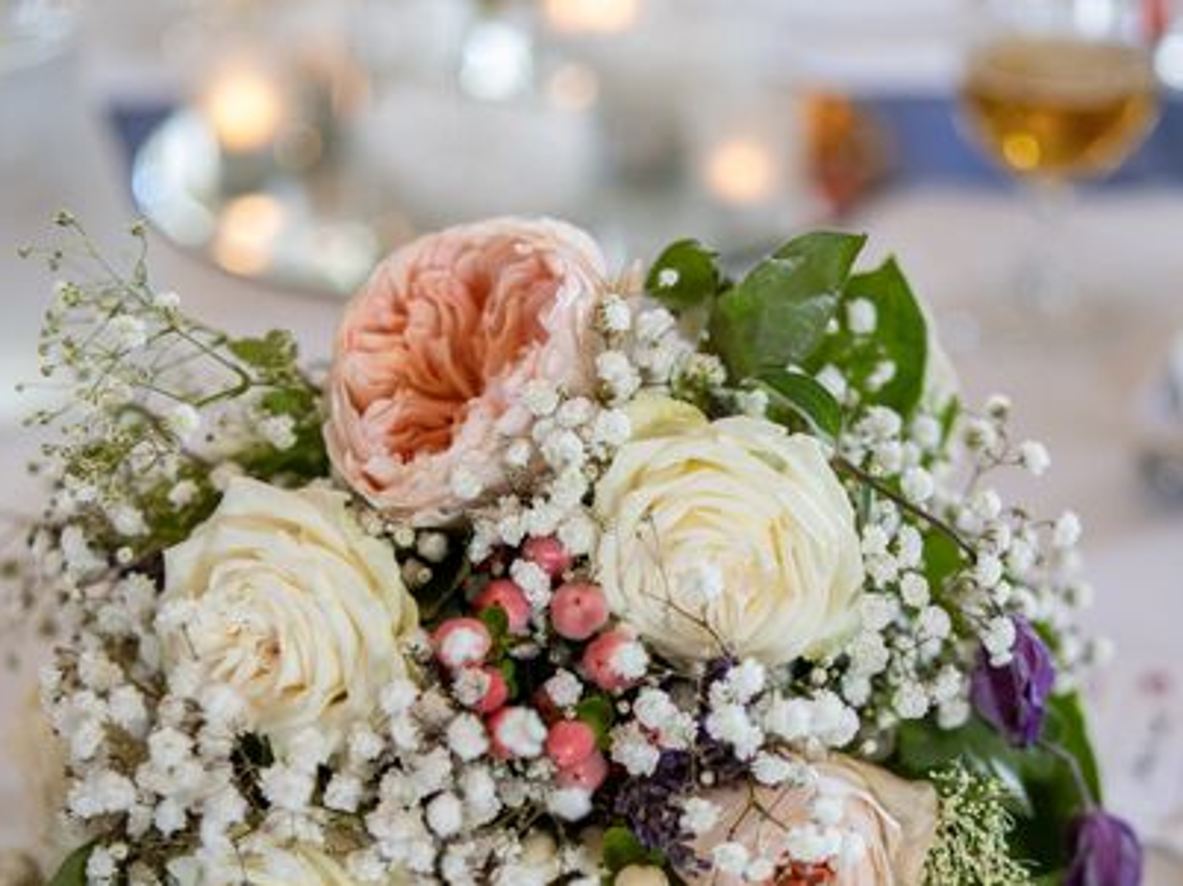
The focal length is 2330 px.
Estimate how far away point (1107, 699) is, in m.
0.680
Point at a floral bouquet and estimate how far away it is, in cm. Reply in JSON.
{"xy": [548, 722], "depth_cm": 52.6}
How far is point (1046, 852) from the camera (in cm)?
56.8
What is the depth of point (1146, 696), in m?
0.681
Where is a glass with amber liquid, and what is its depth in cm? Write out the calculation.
Position in the image: (1060, 104)
Edge pixels: (960, 98), (1157, 107)
Size in the image = √((1157 − 960)² + (107 − 98)²) = 197 px
Physical size ≈ 6.9 cm
Depth = focal length × physical size ÷ size in the image = 2330 × 6.9 ÷ 197 = 81.6 cm
